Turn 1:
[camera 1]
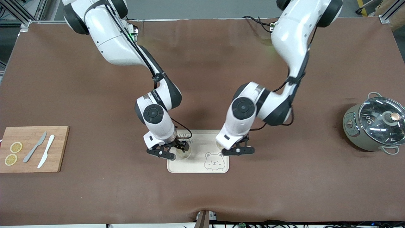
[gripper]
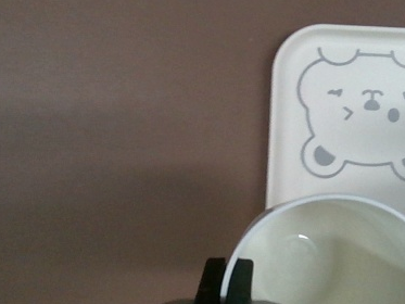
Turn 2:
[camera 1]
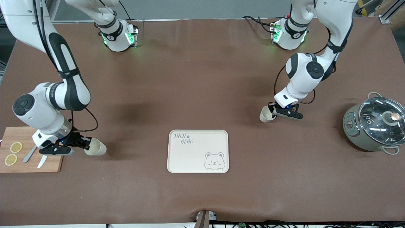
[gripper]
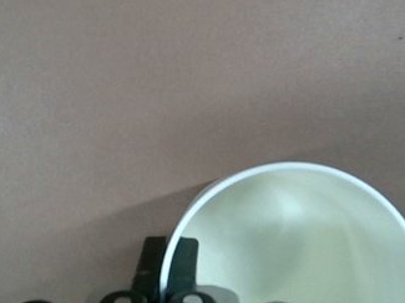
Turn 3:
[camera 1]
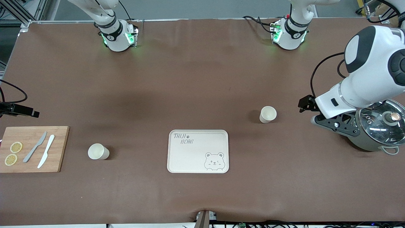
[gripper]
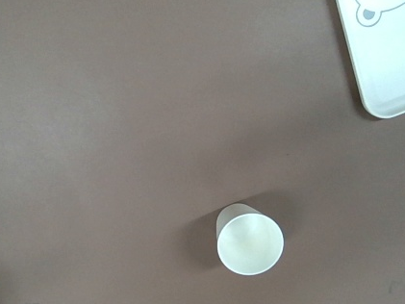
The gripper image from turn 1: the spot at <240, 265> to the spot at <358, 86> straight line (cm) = 17
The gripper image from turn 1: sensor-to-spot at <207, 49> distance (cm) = 29
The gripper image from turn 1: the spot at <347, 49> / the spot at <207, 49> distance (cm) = 10
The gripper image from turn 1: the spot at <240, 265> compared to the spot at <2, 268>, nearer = spot at <240, 265>
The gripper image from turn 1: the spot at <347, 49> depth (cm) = 27
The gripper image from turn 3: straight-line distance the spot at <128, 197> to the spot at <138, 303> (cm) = 16
